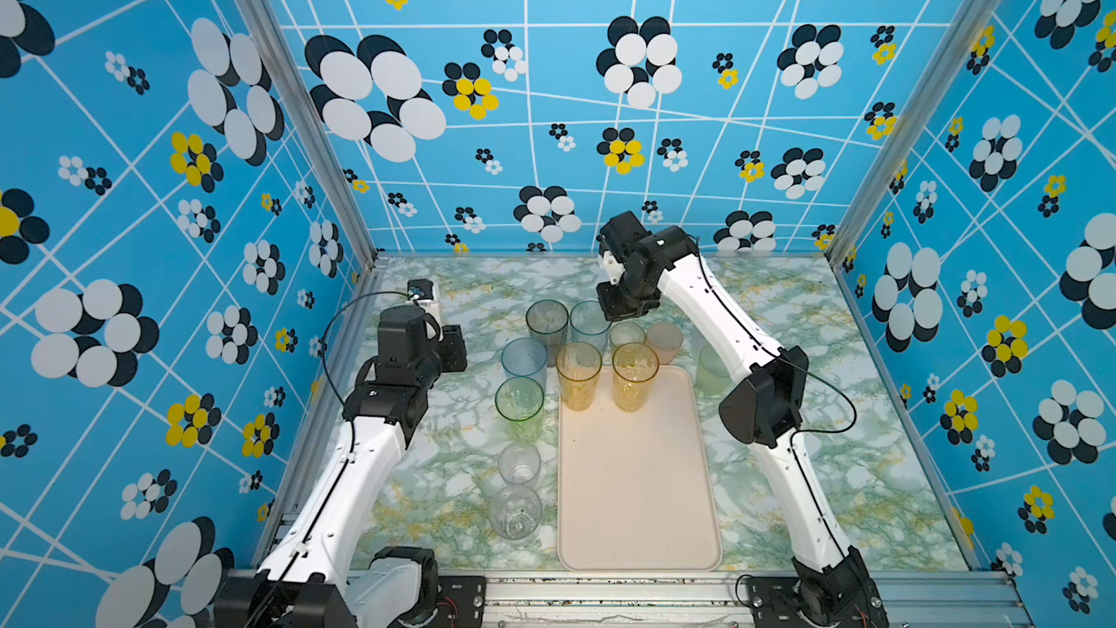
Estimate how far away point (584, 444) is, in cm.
90.8
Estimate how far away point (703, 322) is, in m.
0.652
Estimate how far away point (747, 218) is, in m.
1.194
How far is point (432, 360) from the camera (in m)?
0.684
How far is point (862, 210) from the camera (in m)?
1.121
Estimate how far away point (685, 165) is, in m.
1.082
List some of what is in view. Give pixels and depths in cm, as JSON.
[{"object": "green clear glass", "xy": [518, 401], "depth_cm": 90.8}, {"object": "small clear glass", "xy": [518, 462], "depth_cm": 89.0}, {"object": "large clear glass", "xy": [515, 511], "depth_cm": 83.8}]
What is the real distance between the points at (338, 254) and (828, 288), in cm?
115.4
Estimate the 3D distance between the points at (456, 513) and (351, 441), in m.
0.395
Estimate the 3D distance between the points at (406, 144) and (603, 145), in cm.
41.8
